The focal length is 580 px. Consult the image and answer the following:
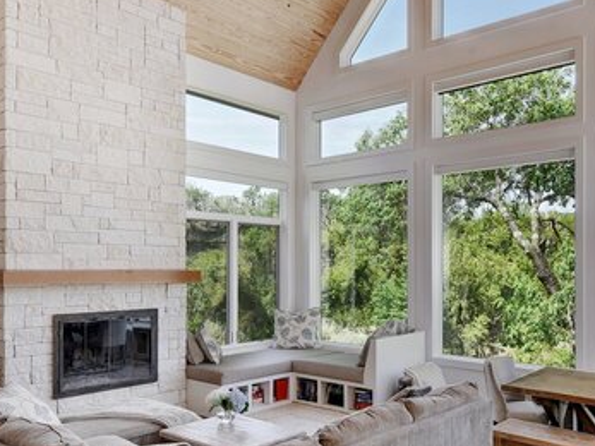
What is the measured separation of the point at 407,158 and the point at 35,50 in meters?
3.48

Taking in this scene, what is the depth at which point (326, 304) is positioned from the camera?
708 cm

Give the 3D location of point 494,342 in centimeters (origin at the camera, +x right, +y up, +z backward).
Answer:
(195, -117, -540)

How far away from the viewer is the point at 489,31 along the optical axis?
5556 millimetres

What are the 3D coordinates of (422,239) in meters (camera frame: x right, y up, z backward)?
(1.35, -0.18, -5.98)

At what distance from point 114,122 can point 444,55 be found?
325 centimetres

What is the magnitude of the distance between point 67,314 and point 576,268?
4415mm

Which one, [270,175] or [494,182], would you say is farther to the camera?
[270,175]

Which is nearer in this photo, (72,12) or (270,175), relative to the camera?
(72,12)

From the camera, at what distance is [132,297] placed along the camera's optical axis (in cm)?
573

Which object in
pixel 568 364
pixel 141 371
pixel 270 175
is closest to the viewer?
pixel 568 364

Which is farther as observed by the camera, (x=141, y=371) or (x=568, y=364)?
(x=141, y=371)

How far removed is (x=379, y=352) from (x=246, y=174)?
2712 mm

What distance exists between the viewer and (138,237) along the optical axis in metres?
5.77

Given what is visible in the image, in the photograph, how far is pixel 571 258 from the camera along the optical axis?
488cm

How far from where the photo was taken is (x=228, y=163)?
22.3ft

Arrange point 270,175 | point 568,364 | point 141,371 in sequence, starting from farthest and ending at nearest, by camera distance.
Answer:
point 270,175
point 141,371
point 568,364

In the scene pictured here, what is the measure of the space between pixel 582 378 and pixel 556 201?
163 centimetres

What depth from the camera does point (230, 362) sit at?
5.99 metres

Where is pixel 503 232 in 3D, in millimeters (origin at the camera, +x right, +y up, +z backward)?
(2035, -97, -5442)

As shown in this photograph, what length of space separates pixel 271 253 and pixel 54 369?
113 inches

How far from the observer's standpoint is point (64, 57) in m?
5.40

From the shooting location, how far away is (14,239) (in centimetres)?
503
